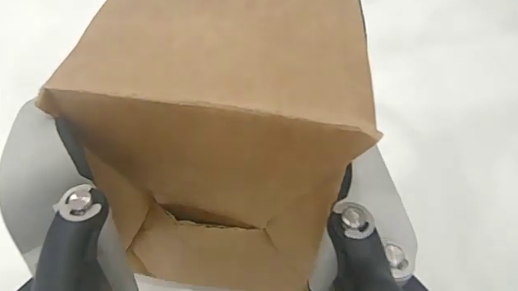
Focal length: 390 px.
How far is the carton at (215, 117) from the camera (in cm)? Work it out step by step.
Real size ≈ 7.9 cm
Edge pixels: (38, 94), (380, 139)
Apparent size = √((380 - 38)² + (139 - 94)²) = 345 px
Distance from the camera = focal length · real size / apparent size = 390 · 7.9 / 345 = 8.9 cm
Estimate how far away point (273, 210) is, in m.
0.106
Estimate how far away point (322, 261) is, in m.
0.092
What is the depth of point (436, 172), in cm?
19.1
